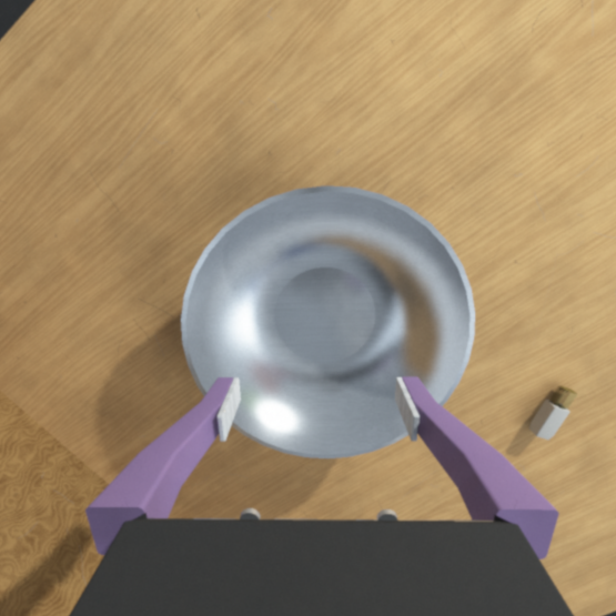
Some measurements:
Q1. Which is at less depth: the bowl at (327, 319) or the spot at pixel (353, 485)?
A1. bowl at (327, 319)

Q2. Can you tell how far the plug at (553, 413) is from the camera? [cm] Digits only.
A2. 26.6

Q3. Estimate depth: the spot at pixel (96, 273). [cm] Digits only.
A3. 24.7

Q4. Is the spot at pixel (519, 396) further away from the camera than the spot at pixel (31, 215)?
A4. yes

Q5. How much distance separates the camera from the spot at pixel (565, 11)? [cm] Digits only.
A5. 19.5

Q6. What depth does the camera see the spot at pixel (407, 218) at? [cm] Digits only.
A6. 19.1

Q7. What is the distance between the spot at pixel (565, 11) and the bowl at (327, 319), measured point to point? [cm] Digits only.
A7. 23.1

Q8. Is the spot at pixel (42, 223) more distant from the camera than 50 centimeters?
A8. no

